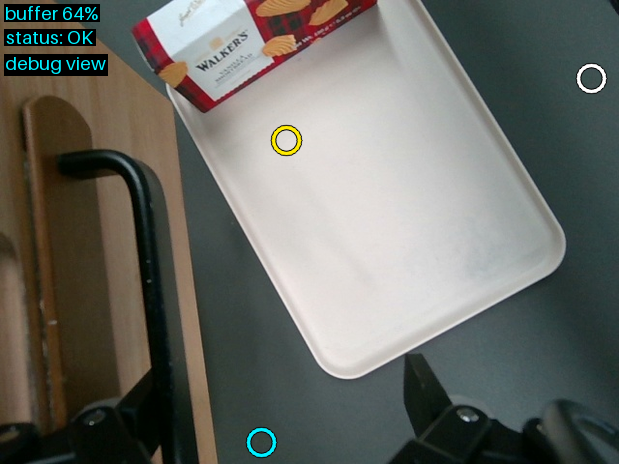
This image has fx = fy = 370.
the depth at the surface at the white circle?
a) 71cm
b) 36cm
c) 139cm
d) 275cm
b)
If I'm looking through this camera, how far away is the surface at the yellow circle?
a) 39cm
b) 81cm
a)
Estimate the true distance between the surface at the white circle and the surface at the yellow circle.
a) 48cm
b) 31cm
b)
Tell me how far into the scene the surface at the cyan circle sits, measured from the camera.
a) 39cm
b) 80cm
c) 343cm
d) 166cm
a)
